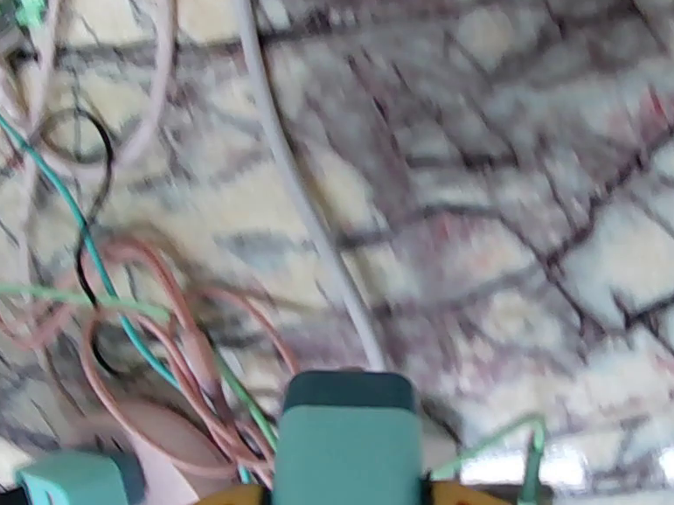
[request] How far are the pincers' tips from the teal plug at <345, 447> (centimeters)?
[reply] 0.5
